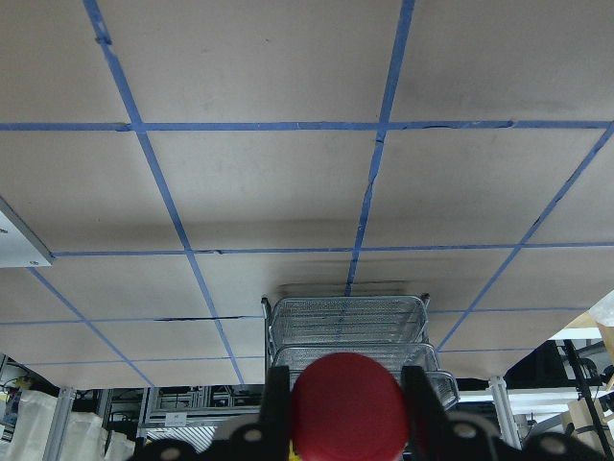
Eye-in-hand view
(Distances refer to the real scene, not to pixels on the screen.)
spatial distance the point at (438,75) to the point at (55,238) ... 0.514 meters
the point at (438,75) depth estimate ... 0.394 meters
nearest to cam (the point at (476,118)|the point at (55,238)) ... the point at (476,118)
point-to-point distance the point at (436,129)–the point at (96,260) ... 0.498 meters
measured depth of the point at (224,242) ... 0.613 meters
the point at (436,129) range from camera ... 0.448 meters
